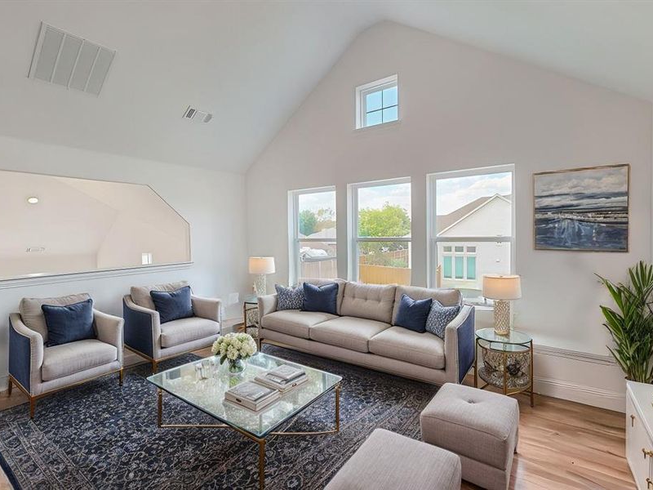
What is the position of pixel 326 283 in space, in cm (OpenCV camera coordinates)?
(-1, 49, 434)

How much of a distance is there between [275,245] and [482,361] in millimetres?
3240

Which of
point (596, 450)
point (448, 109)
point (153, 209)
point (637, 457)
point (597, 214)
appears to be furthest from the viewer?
point (153, 209)

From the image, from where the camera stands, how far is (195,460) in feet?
7.15

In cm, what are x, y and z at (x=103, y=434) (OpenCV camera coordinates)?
(-163, 138, 246)

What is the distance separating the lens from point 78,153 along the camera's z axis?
368cm

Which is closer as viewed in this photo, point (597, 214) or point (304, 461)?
point (304, 461)

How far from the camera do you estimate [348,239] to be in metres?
4.61

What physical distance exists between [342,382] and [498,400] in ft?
4.97

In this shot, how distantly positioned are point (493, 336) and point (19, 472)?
3.57m

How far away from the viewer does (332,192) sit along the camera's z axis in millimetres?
4819

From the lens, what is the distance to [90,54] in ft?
9.69

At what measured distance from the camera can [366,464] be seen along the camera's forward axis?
5.23 ft

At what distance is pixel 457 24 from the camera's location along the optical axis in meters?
3.19

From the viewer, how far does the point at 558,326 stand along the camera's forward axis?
10.3ft

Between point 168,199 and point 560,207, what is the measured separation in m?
4.51

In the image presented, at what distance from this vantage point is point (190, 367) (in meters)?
2.82

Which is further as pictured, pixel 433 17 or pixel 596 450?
pixel 433 17

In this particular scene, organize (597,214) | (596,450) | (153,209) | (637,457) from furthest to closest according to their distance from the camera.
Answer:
(153,209), (597,214), (596,450), (637,457)

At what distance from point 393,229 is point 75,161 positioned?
3683 millimetres

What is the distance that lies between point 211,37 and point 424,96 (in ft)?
7.63

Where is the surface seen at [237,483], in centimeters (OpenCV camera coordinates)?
(-52, 139, 199)

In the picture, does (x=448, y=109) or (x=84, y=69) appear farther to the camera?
(x=448, y=109)
